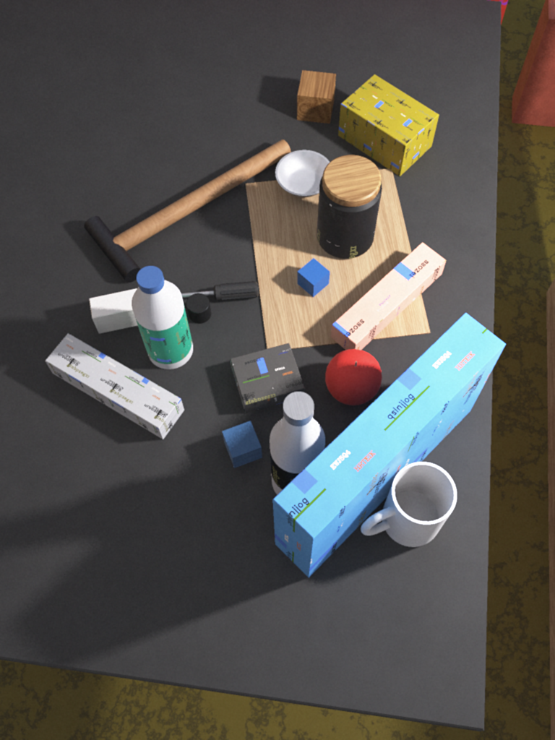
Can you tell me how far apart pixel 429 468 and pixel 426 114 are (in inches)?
21.50

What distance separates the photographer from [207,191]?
3.759 feet

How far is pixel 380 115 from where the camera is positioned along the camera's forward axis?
1148mm

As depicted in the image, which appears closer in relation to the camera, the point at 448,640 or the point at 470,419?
the point at 448,640

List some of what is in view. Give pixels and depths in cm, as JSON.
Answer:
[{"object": "box", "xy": [383, 444], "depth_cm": 80.3}]

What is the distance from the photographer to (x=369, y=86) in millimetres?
1173

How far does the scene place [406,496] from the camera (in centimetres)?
96.6

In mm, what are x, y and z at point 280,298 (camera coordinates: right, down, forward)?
(3, -99, 1092)

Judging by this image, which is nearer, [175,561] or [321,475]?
[321,475]

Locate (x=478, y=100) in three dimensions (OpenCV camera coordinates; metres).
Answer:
(0.316, -0.423, 1.249)

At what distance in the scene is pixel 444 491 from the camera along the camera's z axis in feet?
2.973

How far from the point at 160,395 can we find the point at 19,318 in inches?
9.79

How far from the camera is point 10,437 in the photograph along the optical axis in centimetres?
100.9

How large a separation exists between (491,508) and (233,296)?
1069mm

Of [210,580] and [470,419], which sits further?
[470,419]

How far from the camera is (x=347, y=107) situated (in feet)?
3.792

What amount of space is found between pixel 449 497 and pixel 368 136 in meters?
0.561

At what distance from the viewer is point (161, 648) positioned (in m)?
0.896
